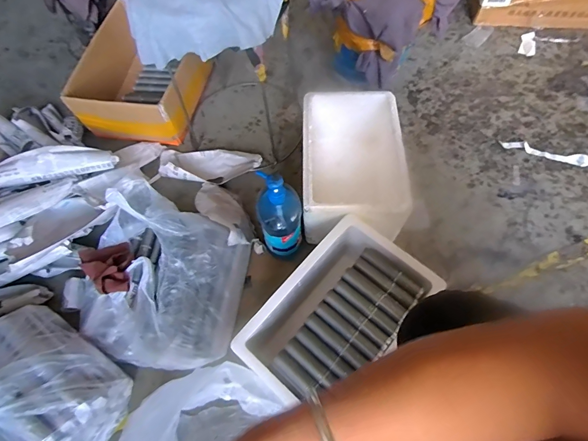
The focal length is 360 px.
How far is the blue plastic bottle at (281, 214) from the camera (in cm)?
74.7
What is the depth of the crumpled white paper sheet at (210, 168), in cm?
94.4
